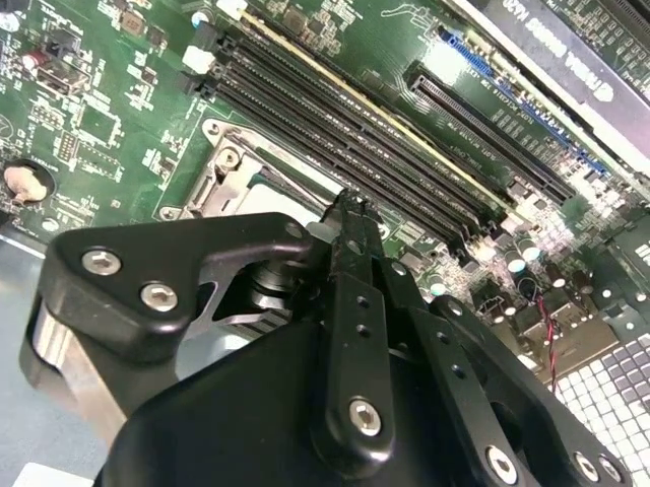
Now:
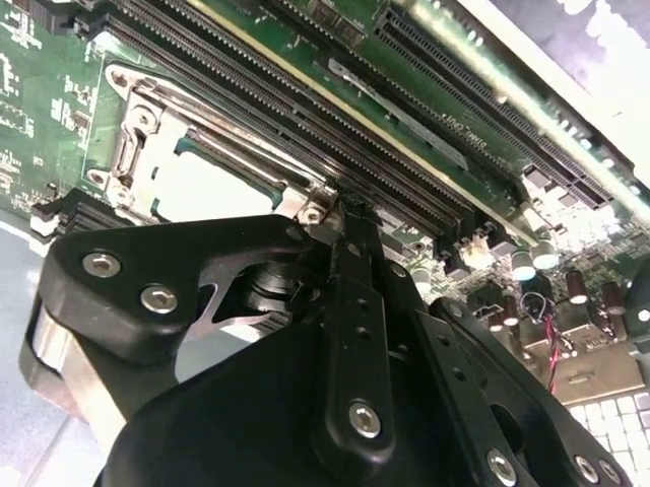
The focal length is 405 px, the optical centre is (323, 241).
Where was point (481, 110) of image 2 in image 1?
[480, 137]
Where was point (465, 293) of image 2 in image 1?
[470, 294]
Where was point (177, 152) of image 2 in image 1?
[249, 186]
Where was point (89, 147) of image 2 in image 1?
[168, 188]
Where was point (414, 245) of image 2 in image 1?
[430, 253]
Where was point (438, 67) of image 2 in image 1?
[452, 111]
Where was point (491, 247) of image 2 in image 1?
[494, 239]
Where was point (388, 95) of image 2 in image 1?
[416, 133]
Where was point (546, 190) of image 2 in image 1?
[525, 198]
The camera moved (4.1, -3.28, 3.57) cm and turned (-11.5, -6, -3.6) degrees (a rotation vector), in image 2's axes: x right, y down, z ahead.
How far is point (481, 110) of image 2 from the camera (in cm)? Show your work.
Same point in image 1: (480, 137)
Lens distortion: small
Corrected for the turn = (480, 137) rotated by (11.5, 6, 3.6) degrees = (556, 49)
Disparity in x = 556 - 481 = 75 px
Pixels from centre = 556 - 323 = 233 px
Depth = (focal length * move right - pixels from centre * move ahead) / disparity = (405 * 4.1 - 233 * 3.57) / 75 = (1660.5 - 831.81) / 75 = 828.69 / 75 = 11.0 cm
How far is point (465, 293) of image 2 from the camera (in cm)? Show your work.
Same point in image 1: (470, 294)
Lens distortion: small
Corrected for the turn = (470, 294) rotated by (11.5, 6, 3.6) degrees = (517, 224)
Disparity in y = 224 - 293 = -69 px
Pixels from centre = 224 - 241 = -17 px
Depth = (focal length * move down - pixels from centre * move ahead) / disparity = (405 * (-3.28) - (-17) * 3.57) / (-69) = (-1328.4 - (-60.69)) / (-69) = -1267.71 / (-69) = 18.4 cm
